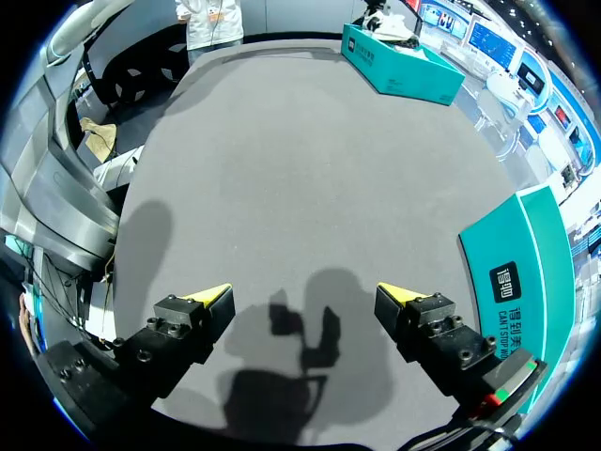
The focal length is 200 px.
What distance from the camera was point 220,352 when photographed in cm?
19.2

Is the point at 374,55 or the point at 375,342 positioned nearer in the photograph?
the point at 375,342

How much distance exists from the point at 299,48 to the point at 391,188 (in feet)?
2.41

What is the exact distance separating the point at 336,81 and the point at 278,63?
0.23 metres

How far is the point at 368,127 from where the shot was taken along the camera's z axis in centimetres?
36.8

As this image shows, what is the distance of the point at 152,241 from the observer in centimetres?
25.2

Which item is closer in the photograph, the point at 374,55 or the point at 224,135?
the point at 224,135

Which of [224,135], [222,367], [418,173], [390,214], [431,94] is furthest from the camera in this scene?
[431,94]

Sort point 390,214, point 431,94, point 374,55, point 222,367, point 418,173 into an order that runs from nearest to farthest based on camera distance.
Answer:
point 222,367 < point 390,214 < point 418,173 < point 374,55 < point 431,94

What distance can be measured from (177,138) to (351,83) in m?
0.47

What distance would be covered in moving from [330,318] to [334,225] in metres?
0.13

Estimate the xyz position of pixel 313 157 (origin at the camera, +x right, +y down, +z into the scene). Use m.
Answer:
(0.015, -0.099, 0.325)

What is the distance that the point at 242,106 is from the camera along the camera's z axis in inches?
15.48

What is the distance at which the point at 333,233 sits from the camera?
267mm

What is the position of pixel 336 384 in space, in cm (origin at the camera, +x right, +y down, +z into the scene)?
(4.0, 20.9, 17.8)

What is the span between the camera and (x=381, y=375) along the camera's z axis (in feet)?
0.59

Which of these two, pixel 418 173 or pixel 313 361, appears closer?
pixel 313 361

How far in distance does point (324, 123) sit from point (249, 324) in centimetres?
36.9

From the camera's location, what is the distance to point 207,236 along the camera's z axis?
26.0cm

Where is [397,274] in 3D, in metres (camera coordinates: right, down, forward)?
(0.127, 0.080, 0.242)

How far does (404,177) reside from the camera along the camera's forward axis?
1.030 ft

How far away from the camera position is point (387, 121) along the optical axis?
38.2 centimetres

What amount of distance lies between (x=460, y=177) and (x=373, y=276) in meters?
0.30
